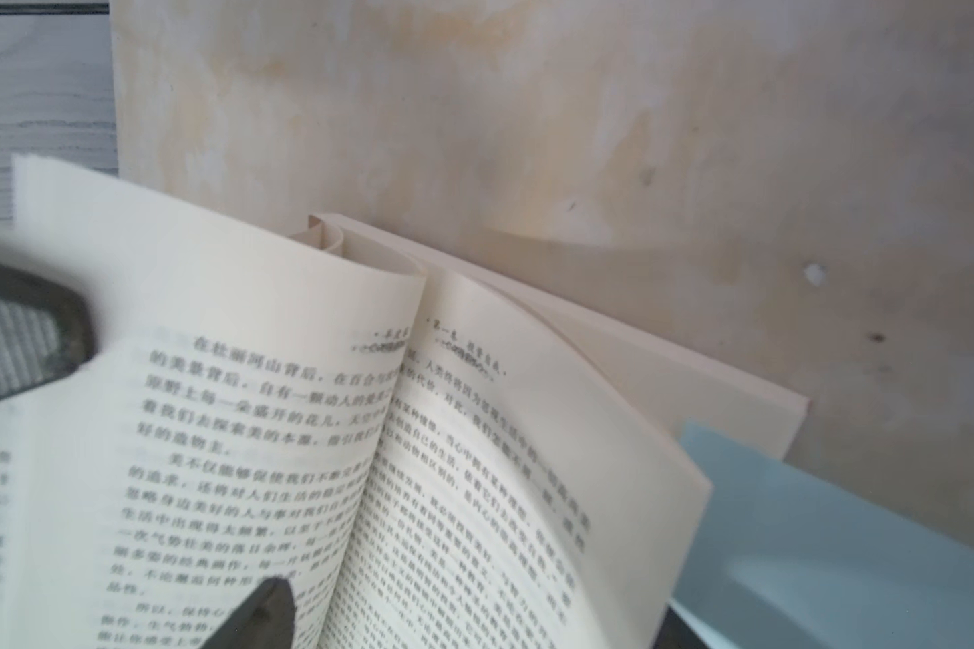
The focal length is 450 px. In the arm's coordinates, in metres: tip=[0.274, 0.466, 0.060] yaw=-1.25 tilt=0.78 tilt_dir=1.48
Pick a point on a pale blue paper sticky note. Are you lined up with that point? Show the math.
Pale blue paper sticky note: pixel (857, 563)
Going straight down, the gripper lands at: (519, 541)
Offset right in the picture: about 0.058 m
Offset up in the picture: about 0.011 m (measured in the arm's xy plane; from this camera angle, the point appears below the landing spot)
Picture right, in the arm's axes = (cos(yaw), sin(yaw)) = (cos(-1.25), sin(-1.25)) = (0.315, -0.949)
Picture up, in the arm's axes = (-sin(yaw), cos(yaw)) = (0.949, 0.315)
Move = offset right * picture right + offset up * picture up = 0.058 * (0.315, -0.949) + 0.011 * (0.949, 0.315) = (0.029, -0.052) m
New position = tip + move = (0.274, 0.466) + (0.029, -0.052) = (0.303, 0.414) m
Length of the move = sqrt(0.029^2 + (-0.052)^2) = 0.060 m
Lined up (within 0.02 m)? 0.060 >= 0.02, so no
